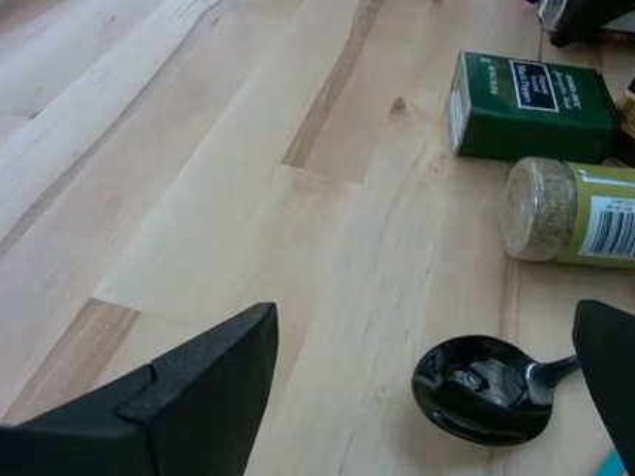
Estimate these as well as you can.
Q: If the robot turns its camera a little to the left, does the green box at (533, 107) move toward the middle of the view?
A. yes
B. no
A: B
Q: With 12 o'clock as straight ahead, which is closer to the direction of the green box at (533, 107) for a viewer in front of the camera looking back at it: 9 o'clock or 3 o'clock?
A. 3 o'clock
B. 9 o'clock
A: B
